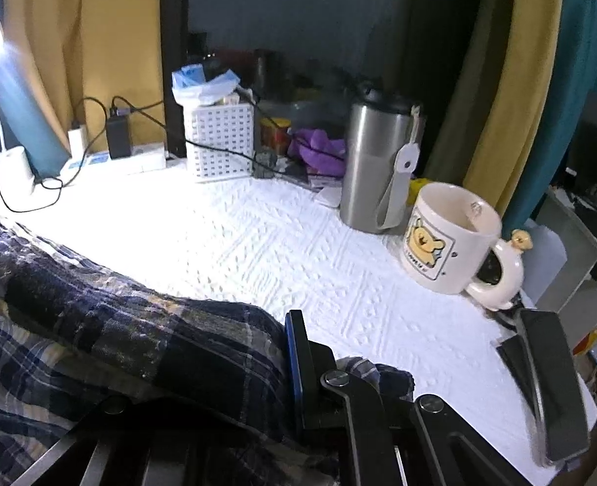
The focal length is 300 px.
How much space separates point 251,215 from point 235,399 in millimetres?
304

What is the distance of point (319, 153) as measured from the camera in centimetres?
40.6

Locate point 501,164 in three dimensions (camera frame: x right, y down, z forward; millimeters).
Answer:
(403, -152, 486)

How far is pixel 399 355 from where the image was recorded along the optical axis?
0.230 metres

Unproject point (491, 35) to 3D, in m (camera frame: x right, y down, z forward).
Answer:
(0.399, -0.409, 0.406)

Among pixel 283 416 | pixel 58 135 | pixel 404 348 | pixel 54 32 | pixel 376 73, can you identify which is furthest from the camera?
pixel 376 73

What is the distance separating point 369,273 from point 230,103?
277mm

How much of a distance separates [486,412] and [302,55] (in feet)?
1.840

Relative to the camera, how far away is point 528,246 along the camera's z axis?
0.225m

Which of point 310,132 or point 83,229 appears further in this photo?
point 310,132

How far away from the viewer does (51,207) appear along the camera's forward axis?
0.340 m

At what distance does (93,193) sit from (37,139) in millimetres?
160

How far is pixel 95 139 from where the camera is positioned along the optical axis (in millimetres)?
407

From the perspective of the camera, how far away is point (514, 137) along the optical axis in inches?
17.53

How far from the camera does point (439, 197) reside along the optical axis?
0.305 meters

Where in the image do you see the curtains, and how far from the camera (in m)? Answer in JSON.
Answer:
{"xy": [87, 29], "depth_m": 0.287}

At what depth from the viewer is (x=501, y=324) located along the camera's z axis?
256 millimetres

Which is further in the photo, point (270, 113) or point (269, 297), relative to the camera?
point (270, 113)
